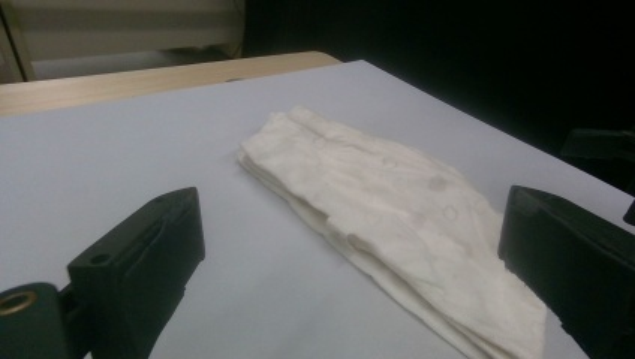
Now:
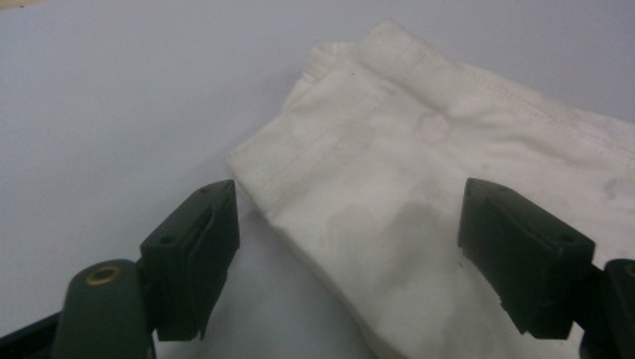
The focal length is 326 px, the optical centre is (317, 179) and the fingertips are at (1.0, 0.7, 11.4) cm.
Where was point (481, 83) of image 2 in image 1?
[337, 127]
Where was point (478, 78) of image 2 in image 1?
[336, 126]
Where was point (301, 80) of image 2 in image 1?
[264, 121]
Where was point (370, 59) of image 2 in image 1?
[293, 117]
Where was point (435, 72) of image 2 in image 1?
[319, 123]
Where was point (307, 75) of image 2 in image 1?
[267, 119]
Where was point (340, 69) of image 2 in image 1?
[281, 120]
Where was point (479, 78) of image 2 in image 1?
[337, 126]
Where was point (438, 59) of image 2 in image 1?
[320, 118]
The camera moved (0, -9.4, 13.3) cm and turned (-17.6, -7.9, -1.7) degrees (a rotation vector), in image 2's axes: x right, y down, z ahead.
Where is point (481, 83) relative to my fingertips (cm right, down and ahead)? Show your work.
In image 1: (337, 127)
Lens distortion: small
With the camera's turn undone = (337, 127) rotated by (17.6, 7.9, 1.7) degrees = (391, 14)
Shift in x = 391 - 481 = -90 px
Pixels from centre = 391 - 317 = 74 px
Depth = (focal length · move right - pixels from centre · move ahead) / shift = (326 · 0 - 74 · 13.3) / (-90) = (0 - 984.2) / (-90) = -984.2 / (-90) = 10.9 cm
Right of the camera = (x - centre x) · depth / focal length = (481 - 317) · 10.9 / 326 = 5.5 cm
Down from the camera = (y - centre y) · depth / focal length = (83 - 179) · 10.9 / 326 = -3.2 cm
From the fingertips = (right, down, depth) - fingertips = (5.5, -3.2, 10.9) - (1.0, 0.7, 11.4) = (4.5, -3.9, -0.5) cm
Is that point where the fingertips would close? no
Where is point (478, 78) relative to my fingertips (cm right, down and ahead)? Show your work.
In image 1: (336, 126)
Lens distortion: small
With the camera's turn undone = (336, 126) rotated by (17.6, 7.9, 1.7) degrees = (390, 13)
Shift in x = 390 - 478 = -88 px
Pixels from centre = 390 - 317 = 73 px
Depth = (focal length · move right - pixels from centre · move ahead) / shift = (326 · 0 - 73 · 13.3) / (-88) = (0 - 970.9) / (-88) = -970.9 / (-88) = 11.0 cm
Right of the camera = (x - centre x) · depth / focal length = (478 - 317) · 11.0 / 326 = 5.4 cm
Down from the camera = (y - centre y) · depth / focal length = (78 - 179) · 11.0 / 326 = -3.4 cm
From the fingertips = (right, down, depth) - fingertips = (5.4, -3.4, 11.0) - (1.0, 0.7, 11.4) = (4.4, -4.1, -0.4) cm
Is that point where the fingertips would close? no
